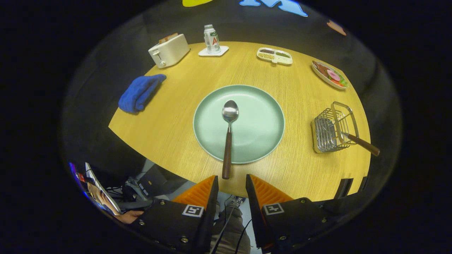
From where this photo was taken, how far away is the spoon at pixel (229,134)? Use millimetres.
236 millimetres
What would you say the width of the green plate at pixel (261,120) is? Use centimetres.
20.7 centimetres
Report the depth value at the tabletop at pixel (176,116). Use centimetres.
29.8 centimetres
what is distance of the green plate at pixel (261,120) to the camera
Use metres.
0.264 metres
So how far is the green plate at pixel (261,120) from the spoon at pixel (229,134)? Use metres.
0.090 metres
